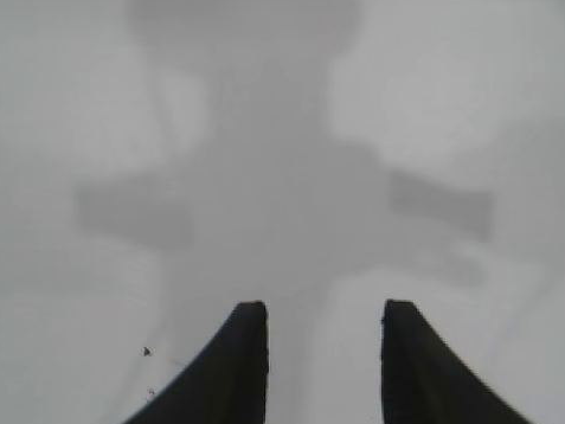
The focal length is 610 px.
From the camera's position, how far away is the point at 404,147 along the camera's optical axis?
0.251 meters

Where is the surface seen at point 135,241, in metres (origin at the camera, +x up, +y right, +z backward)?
(-0.013, -0.064, -0.273)

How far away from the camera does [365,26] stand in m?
0.243

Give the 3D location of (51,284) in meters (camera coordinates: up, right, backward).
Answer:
(-0.032, -0.102, -0.281)

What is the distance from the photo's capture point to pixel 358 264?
0.263 m

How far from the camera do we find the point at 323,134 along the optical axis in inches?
10.00

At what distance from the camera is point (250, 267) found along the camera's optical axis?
26.9 centimetres

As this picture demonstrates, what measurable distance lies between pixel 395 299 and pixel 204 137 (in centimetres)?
10.7

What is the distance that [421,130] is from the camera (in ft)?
0.815

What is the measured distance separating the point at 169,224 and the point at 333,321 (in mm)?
83

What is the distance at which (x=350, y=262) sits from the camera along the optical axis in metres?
0.263

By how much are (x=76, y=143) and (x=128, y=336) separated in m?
0.088

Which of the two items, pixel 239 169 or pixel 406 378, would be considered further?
pixel 239 169

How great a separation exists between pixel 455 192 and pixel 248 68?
10.0 centimetres

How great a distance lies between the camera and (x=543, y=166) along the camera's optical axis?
0.245 m

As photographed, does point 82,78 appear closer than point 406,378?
No

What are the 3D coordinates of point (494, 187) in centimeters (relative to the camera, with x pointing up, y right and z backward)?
(1.0, 8.8, -24.9)

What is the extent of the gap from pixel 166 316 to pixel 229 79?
0.355 ft

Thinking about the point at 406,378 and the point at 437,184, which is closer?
the point at 406,378

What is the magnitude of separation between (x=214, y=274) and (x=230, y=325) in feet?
0.538

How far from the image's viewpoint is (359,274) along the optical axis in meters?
0.264
